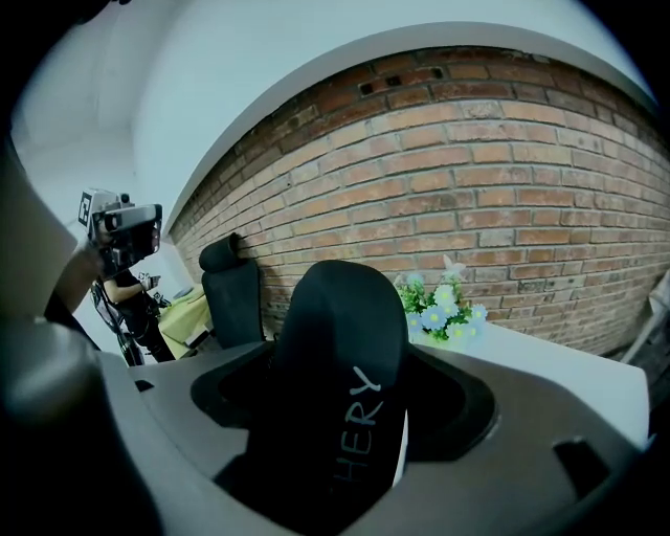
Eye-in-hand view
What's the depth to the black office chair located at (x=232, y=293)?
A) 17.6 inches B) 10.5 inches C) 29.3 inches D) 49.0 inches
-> C
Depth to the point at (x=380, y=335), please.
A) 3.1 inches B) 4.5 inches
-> A
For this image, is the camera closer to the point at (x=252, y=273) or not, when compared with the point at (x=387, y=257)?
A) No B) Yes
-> A
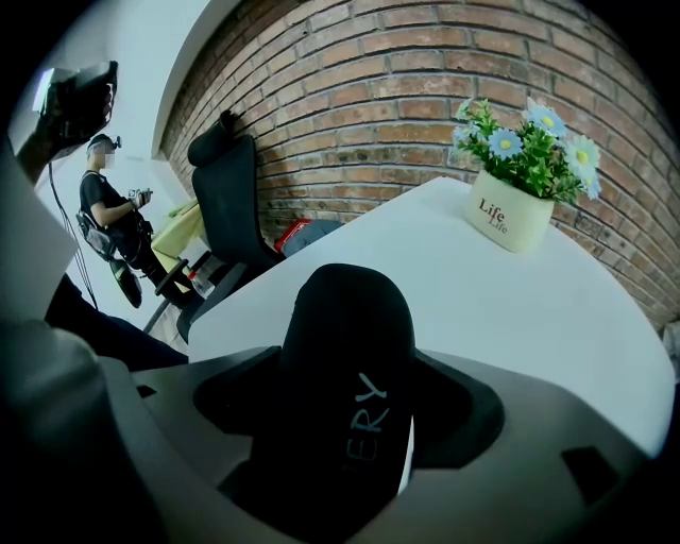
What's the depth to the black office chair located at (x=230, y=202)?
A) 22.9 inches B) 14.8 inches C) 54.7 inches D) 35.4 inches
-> A
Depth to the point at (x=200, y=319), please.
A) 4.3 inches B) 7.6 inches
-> B
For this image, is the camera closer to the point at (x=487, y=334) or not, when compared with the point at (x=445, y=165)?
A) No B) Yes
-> B
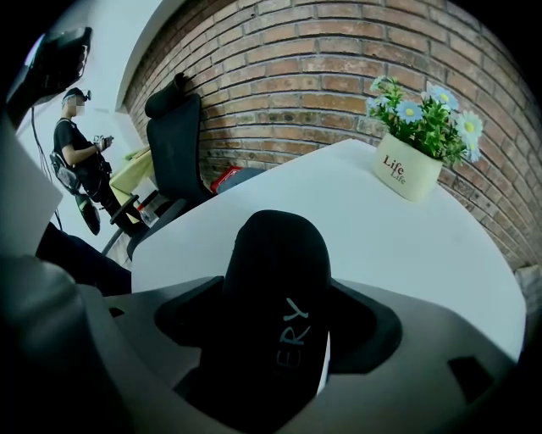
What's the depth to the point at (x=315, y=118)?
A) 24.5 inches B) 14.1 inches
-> B
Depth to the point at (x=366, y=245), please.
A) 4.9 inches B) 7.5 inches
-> A
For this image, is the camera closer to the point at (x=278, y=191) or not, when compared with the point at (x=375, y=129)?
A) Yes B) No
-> A
